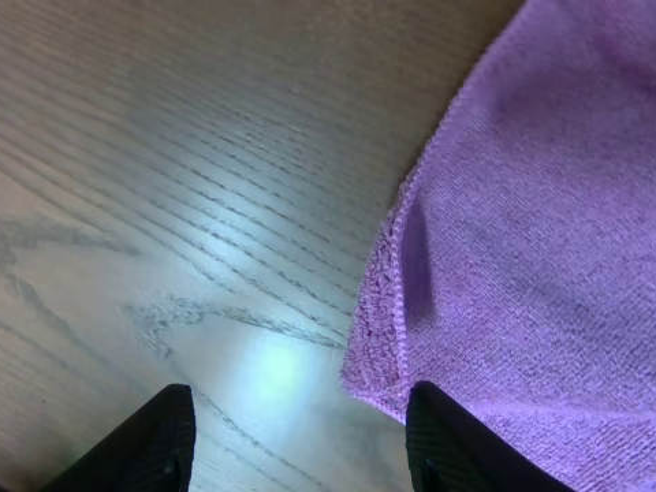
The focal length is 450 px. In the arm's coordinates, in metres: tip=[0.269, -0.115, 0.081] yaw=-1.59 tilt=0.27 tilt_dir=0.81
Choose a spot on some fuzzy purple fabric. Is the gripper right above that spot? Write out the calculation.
Fuzzy purple fabric: at (541, 302)
Going straight down, the gripper lands at: (335, 269)
Offset right in the image: about 0.079 m
Offset up in the image: about -0.006 m
Image right, in the arm's axes = (cos(yaw), sin(yaw)) = (cos(-1.59), sin(-1.59)) = (-0.019, -1.000)
Image up, in the arm's axes = (-sin(yaw), cos(yaw)) = (1.000, -0.019)
Move = offset right * image right + offset up * image up = 0.079 * (-0.019, -1.000) + (-0.006) * (1.000, -0.019) = (-0.008, -0.079) m
Target = tip + move = (0.269, -0.115) + (-0.008, -0.079) = (0.261, -0.194) m
Length of the move = sqrt((-0.008)^2 + (-0.079)^2) = 0.079 m
Lined up (within 0.02 m)? 0.079 >= 0.02, so no
